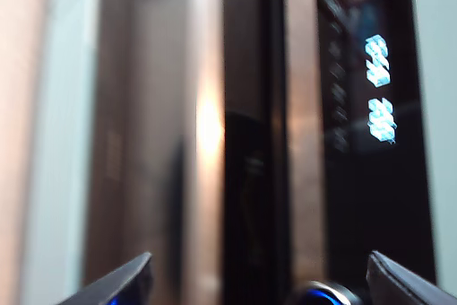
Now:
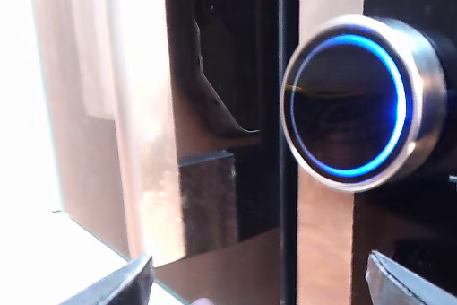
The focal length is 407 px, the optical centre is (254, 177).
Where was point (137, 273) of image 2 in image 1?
on the gripper
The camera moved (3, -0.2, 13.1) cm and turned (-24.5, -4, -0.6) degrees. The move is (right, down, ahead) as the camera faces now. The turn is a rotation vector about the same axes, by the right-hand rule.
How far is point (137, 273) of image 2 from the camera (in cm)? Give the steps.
Match in image 1: it moves with the camera, so can't triangulate
Depth: about 11.4 cm
